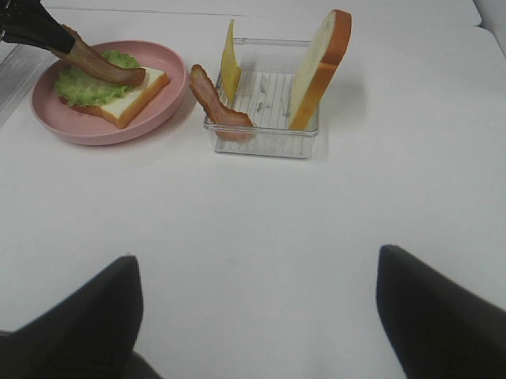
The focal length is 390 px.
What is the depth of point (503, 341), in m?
0.07
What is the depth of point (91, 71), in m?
0.51
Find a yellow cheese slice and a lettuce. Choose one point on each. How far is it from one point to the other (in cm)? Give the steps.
Yellow cheese slice: at (231, 70), depth: about 54.1 cm
Lettuce: at (81, 90), depth: about 52.4 cm
Difference across the image: about 19.8 cm
Depth difference = 54.1 - 52.4 = 1.7 cm
Straight-line distance = sqrt(difference across the image^2 + depth difference^2) = sqrt(19.8^2 + 1.7^2) = 19.9 cm
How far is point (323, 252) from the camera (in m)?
0.39
